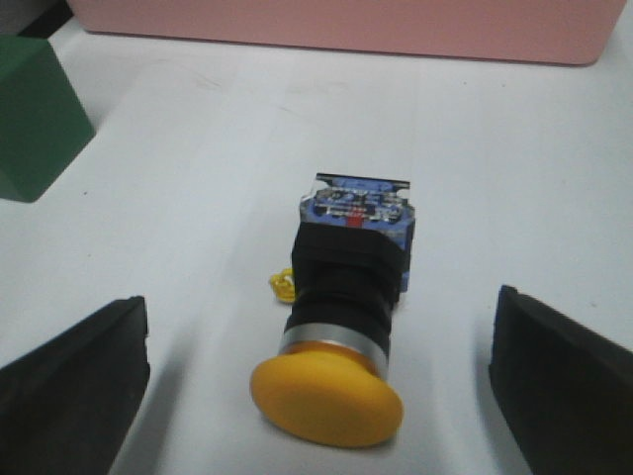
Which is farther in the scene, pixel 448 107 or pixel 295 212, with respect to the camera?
pixel 448 107

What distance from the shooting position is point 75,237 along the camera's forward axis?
0.634 feet

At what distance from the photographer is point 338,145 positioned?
0.729ft

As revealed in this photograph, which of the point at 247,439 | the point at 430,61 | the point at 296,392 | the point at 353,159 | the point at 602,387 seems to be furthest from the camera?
the point at 430,61

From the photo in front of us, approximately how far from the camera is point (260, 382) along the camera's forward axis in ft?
0.40

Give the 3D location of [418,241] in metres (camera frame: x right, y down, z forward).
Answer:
(0.038, 0.010, 0.182)

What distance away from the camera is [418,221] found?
18.9 centimetres

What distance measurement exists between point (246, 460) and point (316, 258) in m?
0.06

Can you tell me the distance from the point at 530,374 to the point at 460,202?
0.374 ft

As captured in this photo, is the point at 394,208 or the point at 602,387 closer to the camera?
the point at 602,387

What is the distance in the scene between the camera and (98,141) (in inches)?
9.21

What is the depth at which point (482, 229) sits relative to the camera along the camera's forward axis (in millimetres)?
185

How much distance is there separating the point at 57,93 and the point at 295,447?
0.557 feet

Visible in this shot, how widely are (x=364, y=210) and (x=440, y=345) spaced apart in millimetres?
49

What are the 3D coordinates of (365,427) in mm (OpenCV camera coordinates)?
(12, 52, 120)

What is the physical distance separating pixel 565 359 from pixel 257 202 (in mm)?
141

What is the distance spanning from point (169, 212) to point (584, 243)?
15.9 cm

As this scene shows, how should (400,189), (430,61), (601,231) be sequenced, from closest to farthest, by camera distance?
(400,189) → (601,231) → (430,61)

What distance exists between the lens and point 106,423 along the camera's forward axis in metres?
0.08

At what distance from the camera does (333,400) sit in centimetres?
11.5

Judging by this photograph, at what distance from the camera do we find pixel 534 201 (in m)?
0.19

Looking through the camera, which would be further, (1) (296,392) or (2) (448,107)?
(2) (448,107)

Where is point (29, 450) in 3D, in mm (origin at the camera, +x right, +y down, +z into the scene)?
(-38, 31, 64)
